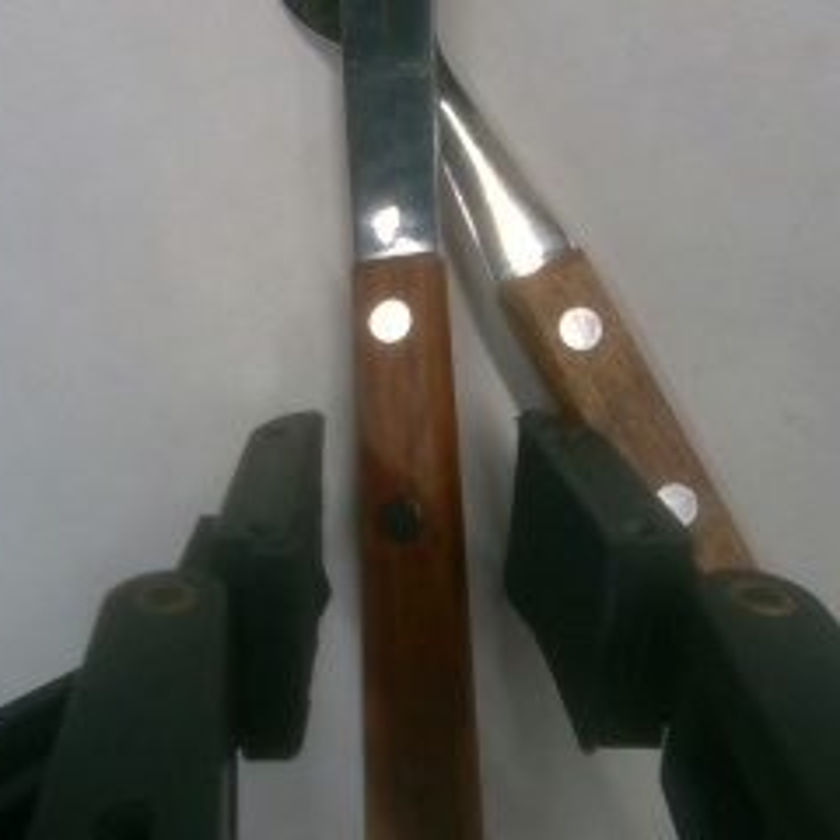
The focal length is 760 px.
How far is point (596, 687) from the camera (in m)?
0.07
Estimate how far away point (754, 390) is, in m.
0.11
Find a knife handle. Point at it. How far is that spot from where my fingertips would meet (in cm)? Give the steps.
Where the fingertips would meet: at (412, 464), depth ≈ 11.2 cm
Knife handle: at (407, 579), depth ≈ 10.2 cm
Forward = object depth - fingertip depth = 10.2 - 11.2 = -1.0 cm
Right of the fingertips ≈ -0.1 cm
Down from the fingertips ≈ 1.5 cm
Straight-line distance = sqrt(forward^2 + right^2 + down^2) = sqrt((-1.0)^2 + (-0.1)^2 + 1.5^2) = 1.8 cm
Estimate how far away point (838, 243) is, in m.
0.12
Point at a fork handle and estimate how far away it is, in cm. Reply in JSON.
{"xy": [603, 376], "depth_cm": 10.3}
